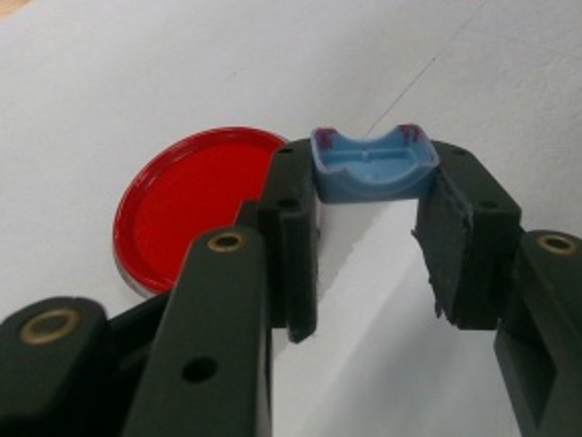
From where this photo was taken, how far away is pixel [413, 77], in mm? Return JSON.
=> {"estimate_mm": 197}
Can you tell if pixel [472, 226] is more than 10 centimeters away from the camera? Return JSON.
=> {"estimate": false}
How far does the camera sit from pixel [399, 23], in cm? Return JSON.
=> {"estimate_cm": 22}
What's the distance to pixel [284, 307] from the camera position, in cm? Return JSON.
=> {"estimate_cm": 9}
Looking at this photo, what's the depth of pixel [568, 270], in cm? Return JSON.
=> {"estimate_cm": 7}
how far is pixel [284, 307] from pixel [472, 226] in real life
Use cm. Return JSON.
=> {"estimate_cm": 4}
